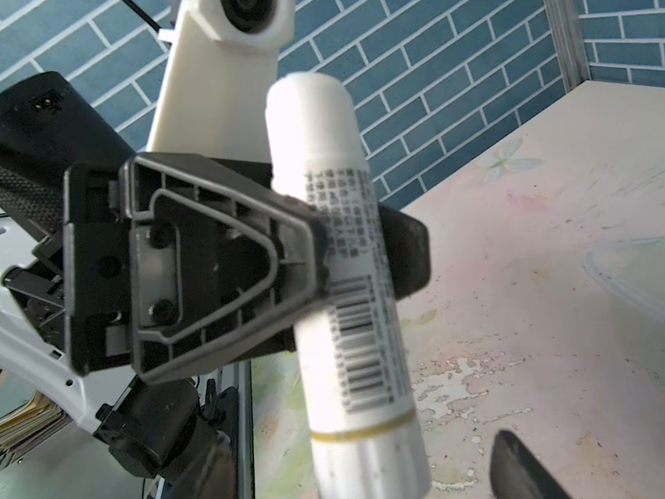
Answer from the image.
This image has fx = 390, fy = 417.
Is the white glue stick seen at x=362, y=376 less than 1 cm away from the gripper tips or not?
No
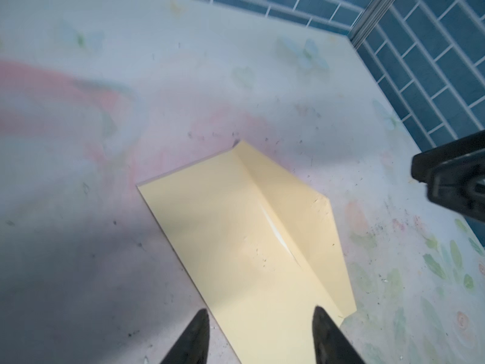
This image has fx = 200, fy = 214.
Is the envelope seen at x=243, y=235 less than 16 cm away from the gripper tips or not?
Yes
